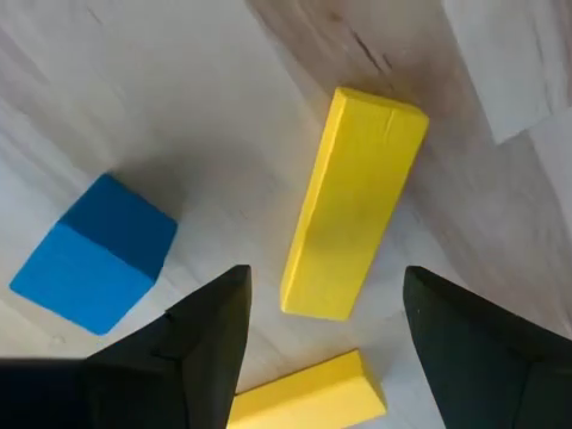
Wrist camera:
Is it accurate to tell a viewer of this photo that the blue cube at column 94, row 268 sits on the left side of the yellow bar? yes
Which direction in the picture, right or left, would the blue cube at column 94, row 268 travel if it were pushed directly away from the gripper? left
